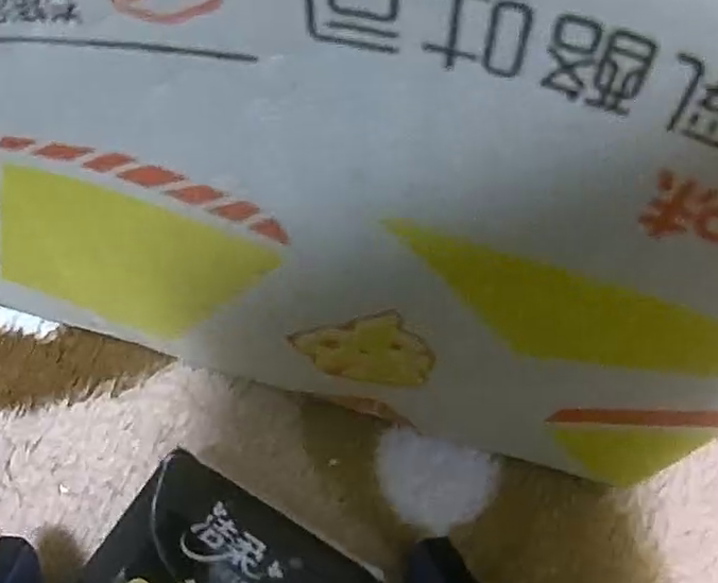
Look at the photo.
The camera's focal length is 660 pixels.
estimated depth of the spot at (22,267) (cm) = 10.8
depth to the spot at (108,174) (cm) = 7.6
distance from the spot at (182,174) to the spot at (387,452) (cm) = 6.9
line length the spot at (593,439) to the spot at (108,174) (cm) = 8.3
camera range to the spot at (387,452) (cm) = 12.0
the spot at (93,280) range from camera (cm) = 10.5
